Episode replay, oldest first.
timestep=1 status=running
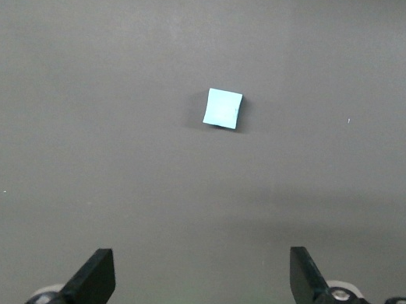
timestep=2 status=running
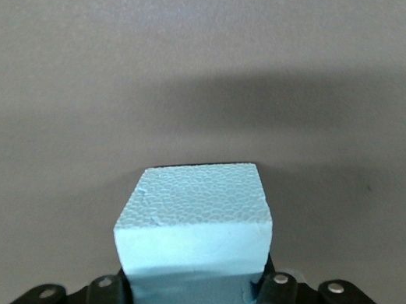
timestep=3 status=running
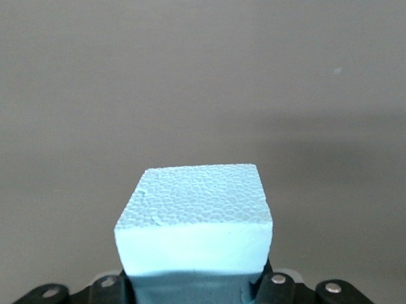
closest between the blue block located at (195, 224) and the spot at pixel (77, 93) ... blue block located at (195, 224)
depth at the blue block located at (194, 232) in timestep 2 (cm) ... 11.2
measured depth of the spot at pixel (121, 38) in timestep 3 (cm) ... 48.3
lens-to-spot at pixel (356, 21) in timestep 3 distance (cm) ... 43.7
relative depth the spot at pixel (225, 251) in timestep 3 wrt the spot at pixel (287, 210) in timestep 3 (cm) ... -45.2
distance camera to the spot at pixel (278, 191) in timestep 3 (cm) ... 55.0
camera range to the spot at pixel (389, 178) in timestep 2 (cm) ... 16.2
